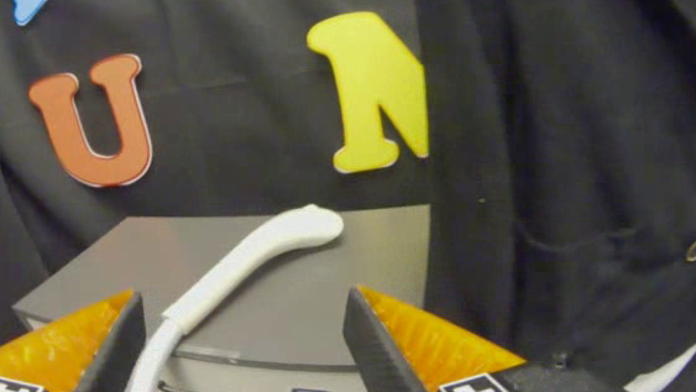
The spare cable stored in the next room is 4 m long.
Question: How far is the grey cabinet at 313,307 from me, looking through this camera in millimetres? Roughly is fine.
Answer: 392 mm

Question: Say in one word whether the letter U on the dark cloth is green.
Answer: No

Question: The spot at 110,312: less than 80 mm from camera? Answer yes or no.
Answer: No

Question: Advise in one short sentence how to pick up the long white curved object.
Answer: Grip it gently across its narrow width and lift it slowly.

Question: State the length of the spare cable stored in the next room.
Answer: 4 m

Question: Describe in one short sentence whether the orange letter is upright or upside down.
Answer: The orange letter is upright, with a slight tilt.

